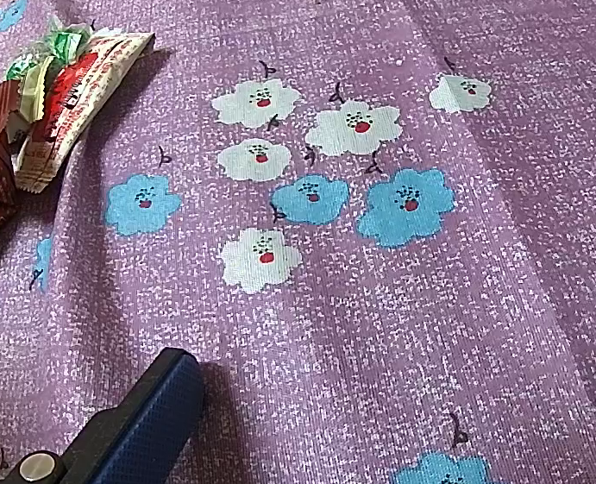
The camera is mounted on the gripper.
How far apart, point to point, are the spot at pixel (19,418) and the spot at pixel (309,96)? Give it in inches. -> 5.2
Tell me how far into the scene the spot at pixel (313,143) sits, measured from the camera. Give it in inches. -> 6.1
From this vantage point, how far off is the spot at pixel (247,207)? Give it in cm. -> 14.6
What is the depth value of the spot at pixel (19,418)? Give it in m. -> 0.127
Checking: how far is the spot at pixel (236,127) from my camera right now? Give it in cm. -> 16.4
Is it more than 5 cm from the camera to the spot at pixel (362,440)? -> Yes
